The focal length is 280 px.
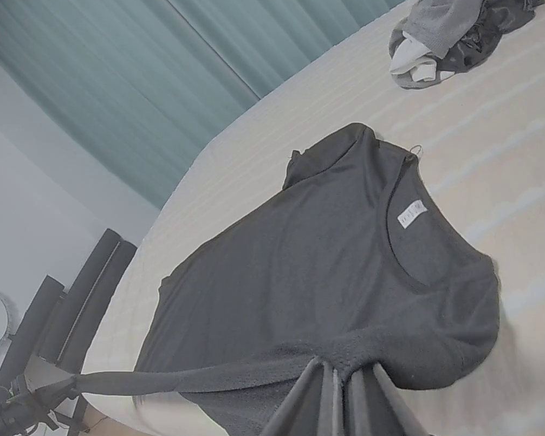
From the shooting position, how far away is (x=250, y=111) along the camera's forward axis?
1.414m

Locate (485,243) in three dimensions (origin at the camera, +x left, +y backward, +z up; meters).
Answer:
(-0.172, -0.186, -0.023)

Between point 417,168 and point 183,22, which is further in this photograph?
point 183,22

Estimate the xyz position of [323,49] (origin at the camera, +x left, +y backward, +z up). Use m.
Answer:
(-0.261, -1.462, 0.982)

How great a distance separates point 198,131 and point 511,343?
2181 millimetres

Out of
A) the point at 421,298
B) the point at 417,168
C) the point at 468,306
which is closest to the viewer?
the point at 468,306

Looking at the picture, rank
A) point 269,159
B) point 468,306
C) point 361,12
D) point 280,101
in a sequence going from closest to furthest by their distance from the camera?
point 468,306 < point 269,159 < point 280,101 < point 361,12

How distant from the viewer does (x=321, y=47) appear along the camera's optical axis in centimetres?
145.6

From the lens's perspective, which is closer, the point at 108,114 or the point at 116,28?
the point at 116,28

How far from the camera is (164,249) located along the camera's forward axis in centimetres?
88.4

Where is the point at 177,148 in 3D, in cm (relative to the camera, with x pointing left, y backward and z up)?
(77.3, -222.0, 54.3)

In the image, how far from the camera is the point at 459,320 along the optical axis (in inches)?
6.48

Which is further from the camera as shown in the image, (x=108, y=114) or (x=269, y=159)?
(x=108, y=114)

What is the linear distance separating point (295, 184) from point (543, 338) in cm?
40.4

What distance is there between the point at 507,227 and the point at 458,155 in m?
0.117

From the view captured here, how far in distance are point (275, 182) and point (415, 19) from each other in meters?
0.393

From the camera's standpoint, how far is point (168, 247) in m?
0.867

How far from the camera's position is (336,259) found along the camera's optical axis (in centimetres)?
30.8

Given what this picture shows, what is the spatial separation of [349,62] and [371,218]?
0.689 m

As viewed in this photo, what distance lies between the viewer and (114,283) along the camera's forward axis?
7.259 feet

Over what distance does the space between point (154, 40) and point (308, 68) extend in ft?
3.744

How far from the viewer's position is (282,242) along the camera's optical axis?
41.3 cm

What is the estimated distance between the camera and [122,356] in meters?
0.628
